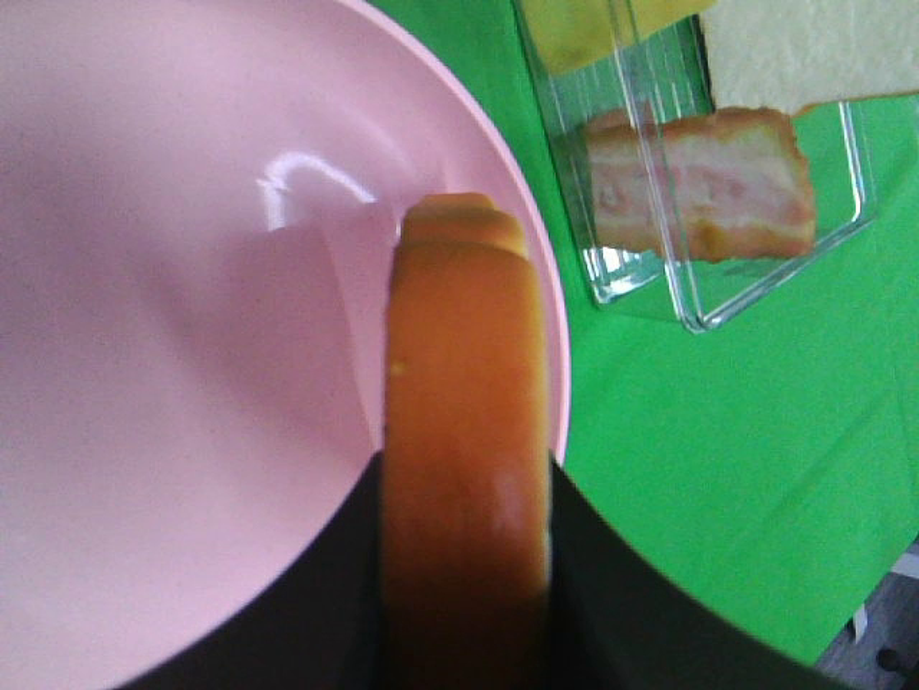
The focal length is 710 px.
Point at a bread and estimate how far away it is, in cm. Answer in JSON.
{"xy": [464, 513], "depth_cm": 7.6}
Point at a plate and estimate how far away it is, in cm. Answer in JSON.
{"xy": [216, 164], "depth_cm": 17.8}
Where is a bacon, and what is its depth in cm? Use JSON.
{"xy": [738, 180], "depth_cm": 20.3}
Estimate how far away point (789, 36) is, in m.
0.28
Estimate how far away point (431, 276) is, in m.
0.08
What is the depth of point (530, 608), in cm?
7.7
